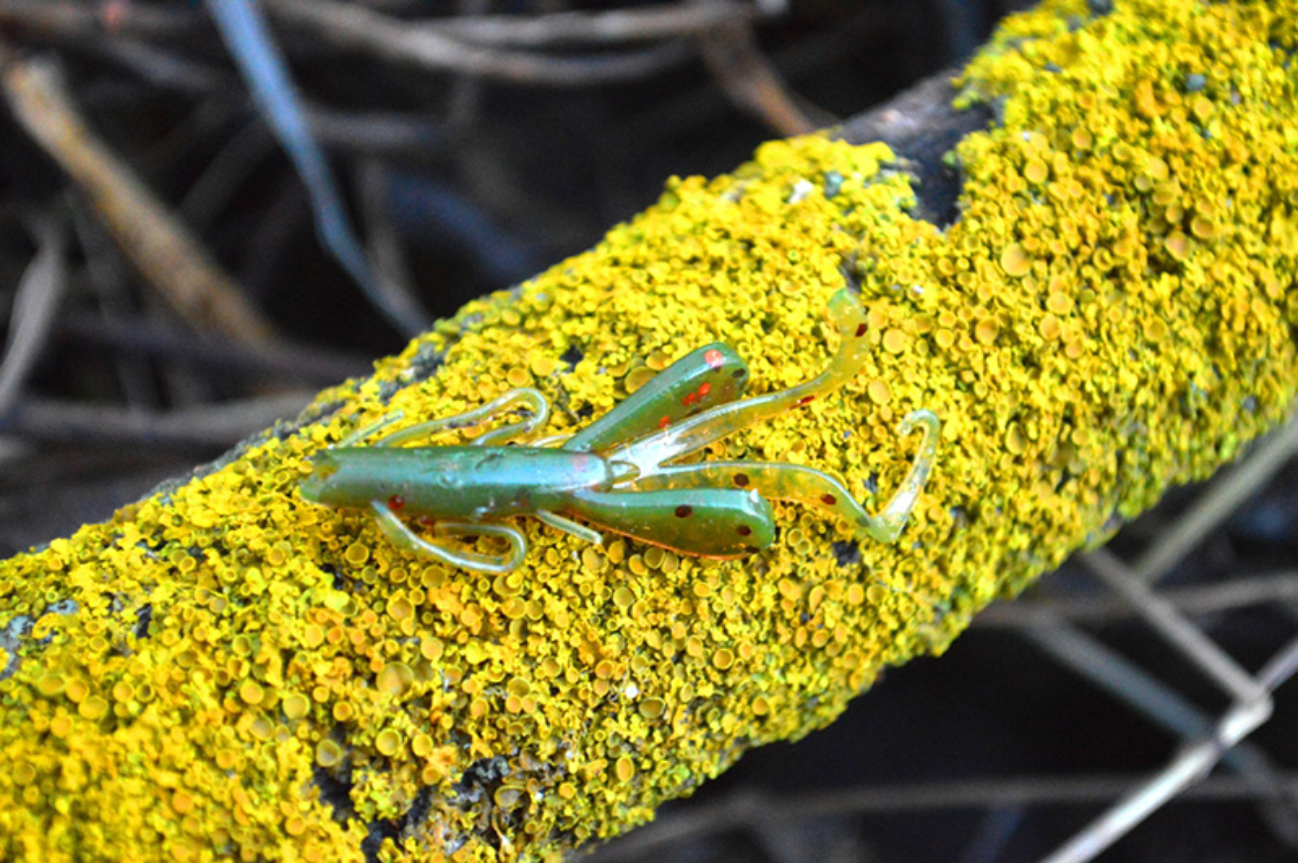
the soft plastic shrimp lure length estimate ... 5.9 centimeters
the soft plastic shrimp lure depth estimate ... 12.4 centimeters
